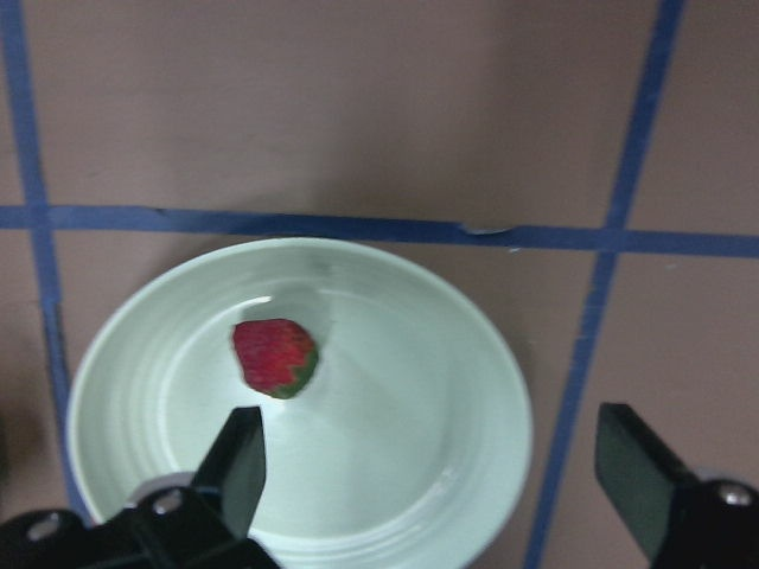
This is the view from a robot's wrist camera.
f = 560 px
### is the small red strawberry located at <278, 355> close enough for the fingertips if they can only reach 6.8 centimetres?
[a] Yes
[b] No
b

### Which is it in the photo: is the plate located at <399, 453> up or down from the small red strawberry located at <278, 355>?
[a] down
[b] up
a

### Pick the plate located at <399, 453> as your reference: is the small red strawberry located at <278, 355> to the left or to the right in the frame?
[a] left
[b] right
a

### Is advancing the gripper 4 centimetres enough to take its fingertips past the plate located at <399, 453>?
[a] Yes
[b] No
b

